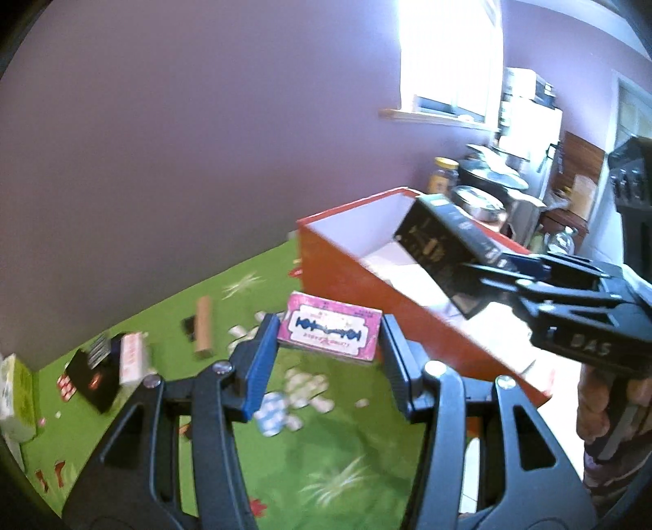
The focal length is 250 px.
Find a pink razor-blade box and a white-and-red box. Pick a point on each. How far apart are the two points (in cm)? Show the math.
Pink razor-blade box: pixel (331, 331), depth ≈ 12.2 cm
White-and-red box: pixel (133, 359), depth ≈ 22.5 cm
Difference in the image plane ≈ 25.8 cm
Depth difference = 22.5 - 12.2 = 10.3 cm
Distance = √(difference in the image plane² + depth difference²) = √(25.8² + 10.3²) = 27.8 cm
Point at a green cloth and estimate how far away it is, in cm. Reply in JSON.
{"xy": [326, 469], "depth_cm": 18.2}
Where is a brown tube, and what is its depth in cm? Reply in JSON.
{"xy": [203, 326], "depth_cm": 29.4}
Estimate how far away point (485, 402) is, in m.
0.063
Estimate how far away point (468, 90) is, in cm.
111.4
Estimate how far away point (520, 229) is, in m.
1.520
